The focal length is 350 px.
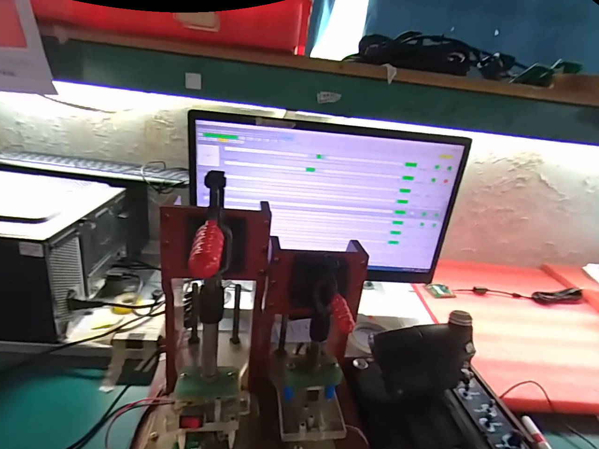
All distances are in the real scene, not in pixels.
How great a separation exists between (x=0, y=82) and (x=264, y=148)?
351 millimetres

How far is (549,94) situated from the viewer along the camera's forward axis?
1.565 ft

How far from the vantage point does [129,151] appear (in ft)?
2.861

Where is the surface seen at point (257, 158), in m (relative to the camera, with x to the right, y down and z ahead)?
(-0.074, -0.117, 0.613)

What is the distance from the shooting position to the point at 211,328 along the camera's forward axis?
34.0 centimetres

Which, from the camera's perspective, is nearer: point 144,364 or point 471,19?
point 144,364

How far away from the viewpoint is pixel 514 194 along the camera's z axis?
88.2 cm

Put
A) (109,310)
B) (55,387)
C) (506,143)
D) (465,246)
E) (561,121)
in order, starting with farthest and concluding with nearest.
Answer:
(465,246) → (506,143) → (109,310) → (55,387) → (561,121)

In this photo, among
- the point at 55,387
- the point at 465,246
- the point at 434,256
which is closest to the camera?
the point at 55,387

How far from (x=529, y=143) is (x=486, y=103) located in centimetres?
52.0

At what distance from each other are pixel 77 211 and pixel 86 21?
30.1 cm

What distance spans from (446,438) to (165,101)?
85.3 cm

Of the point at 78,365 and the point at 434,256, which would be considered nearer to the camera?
the point at 78,365

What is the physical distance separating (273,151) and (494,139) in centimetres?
60.2

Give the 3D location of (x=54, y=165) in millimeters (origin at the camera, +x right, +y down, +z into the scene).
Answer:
(-527, -126, 754)

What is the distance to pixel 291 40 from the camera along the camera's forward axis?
0.422 metres

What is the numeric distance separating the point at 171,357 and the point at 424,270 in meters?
0.508

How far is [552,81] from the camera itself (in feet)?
1.704

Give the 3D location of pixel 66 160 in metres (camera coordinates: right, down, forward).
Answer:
(-0.520, -0.142, 0.780)

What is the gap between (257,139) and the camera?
596mm

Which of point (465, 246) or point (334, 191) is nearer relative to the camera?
point (334, 191)

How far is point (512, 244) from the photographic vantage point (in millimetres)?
930

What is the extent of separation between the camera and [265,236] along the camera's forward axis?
0.354 m
